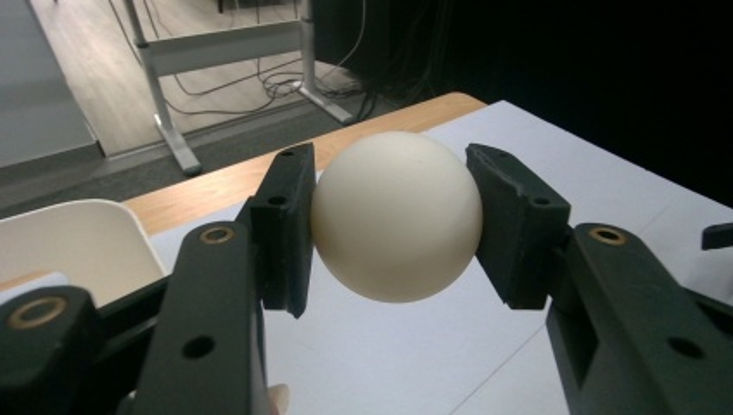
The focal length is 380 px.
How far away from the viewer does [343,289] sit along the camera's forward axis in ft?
1.13

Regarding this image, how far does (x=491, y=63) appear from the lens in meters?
1.50

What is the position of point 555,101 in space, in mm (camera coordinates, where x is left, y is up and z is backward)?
(-670, 376, -1317)

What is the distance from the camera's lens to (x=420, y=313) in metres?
0.33

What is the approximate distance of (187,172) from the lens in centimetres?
155.1

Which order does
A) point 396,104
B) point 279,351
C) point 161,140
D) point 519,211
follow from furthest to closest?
point 396,104 > point 161,140 > point 279,351 > point 519,211

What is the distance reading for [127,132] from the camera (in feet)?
5.92

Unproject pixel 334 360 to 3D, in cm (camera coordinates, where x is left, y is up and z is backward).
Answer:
(2.5, -11.9, -29.2)

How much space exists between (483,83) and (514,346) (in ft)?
4.78

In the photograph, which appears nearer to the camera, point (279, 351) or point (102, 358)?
point (102, 358)

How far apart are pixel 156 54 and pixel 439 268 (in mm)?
1835

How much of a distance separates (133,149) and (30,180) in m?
0.39

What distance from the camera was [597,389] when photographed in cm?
6.1

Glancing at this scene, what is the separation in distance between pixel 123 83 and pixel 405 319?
2.52m

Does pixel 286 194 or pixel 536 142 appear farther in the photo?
pixel 536 142

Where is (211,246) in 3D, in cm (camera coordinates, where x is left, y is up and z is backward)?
(3.0, -0.8, -7.3)

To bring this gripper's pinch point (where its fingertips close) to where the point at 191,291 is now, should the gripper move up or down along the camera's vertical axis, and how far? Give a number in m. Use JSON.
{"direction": "down", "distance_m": 0.018}

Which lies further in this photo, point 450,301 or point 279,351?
point 450,301

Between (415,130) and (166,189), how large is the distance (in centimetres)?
38.1

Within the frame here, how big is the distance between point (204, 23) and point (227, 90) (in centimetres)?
118.4

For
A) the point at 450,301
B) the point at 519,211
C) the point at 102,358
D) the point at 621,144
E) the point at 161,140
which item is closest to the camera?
the point at 102,358

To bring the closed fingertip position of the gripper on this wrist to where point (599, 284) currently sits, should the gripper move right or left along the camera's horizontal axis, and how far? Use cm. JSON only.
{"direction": "right", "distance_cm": 3.5}

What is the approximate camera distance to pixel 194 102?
6.772 ft

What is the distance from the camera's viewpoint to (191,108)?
201.8cm

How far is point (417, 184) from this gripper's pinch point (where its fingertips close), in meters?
0.01

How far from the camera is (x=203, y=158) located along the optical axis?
1669 mm

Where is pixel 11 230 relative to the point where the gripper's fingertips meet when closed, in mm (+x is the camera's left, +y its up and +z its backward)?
(190, -17, -87)
